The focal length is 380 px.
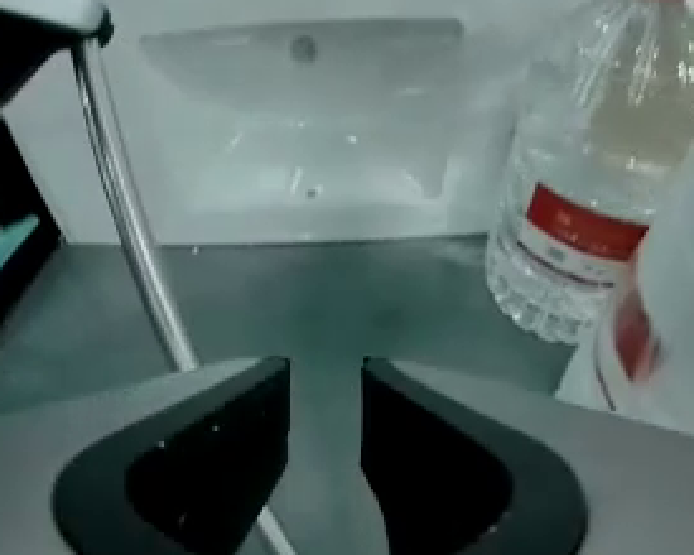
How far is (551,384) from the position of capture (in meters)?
0.515

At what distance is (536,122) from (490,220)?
294 millimetres

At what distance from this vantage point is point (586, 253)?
408 millimetres

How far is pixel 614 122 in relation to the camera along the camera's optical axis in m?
0.319

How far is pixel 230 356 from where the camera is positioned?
0.550 metres

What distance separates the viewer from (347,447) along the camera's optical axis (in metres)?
0.474

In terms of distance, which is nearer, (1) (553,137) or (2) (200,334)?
(1) (553,137)

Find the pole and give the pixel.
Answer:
(124, 223)

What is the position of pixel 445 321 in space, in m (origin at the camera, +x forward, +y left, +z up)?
(0.594, -0.150, -0.070)

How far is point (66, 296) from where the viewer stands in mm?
600

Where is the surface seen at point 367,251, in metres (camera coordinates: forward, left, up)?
(0.697, -0.037, 0.047)

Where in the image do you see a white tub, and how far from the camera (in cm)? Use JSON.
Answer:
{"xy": [301, 112], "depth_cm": 51.1}

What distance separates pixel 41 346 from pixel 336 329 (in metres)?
0.479

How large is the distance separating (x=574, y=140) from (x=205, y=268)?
1.953 feet

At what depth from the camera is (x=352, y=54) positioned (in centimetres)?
43.7

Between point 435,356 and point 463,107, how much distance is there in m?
0.364

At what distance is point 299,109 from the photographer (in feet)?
1.660

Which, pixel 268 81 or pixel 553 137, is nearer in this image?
pixel 553 137

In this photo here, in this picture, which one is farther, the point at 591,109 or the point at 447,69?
the point at 447,69
